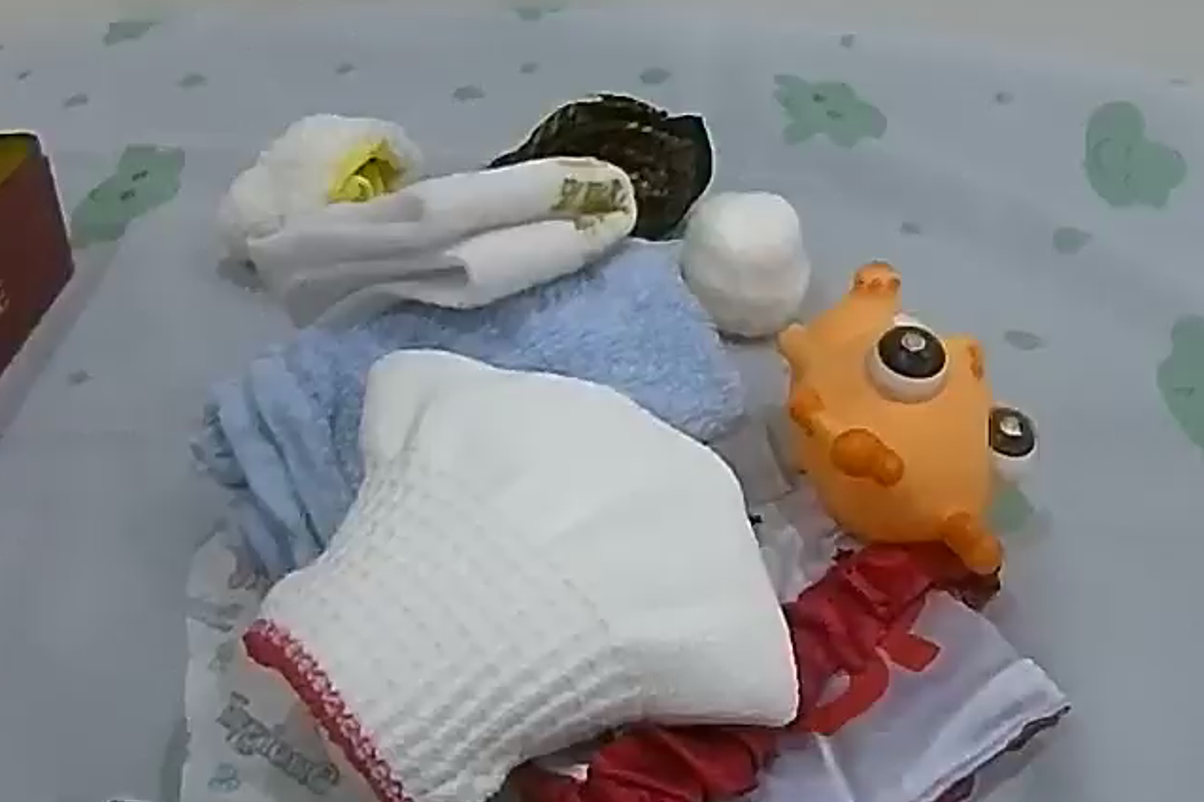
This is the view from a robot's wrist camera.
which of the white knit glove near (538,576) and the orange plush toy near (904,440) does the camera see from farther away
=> the orange plush toy
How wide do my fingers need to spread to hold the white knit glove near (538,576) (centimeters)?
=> roughly 9.0 centimeters
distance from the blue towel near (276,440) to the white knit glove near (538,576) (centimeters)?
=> roughly 7.8 centimeters
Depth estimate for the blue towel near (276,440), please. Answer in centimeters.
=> roughly 23.4 centimeters
